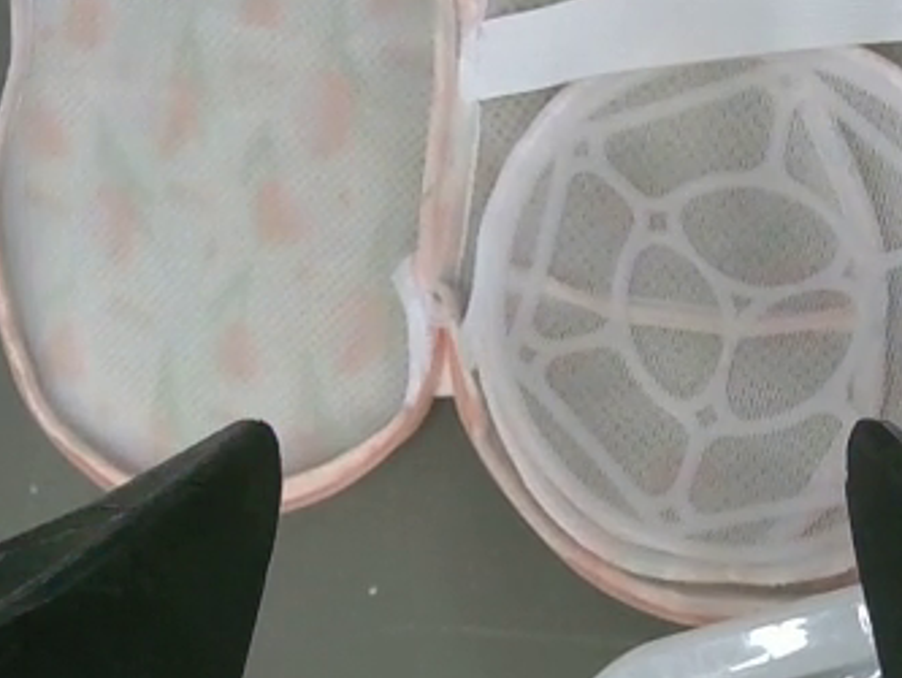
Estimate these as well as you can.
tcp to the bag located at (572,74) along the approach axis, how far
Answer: The bag located at (572,74): 170 mm.
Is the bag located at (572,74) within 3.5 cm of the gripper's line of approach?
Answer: no
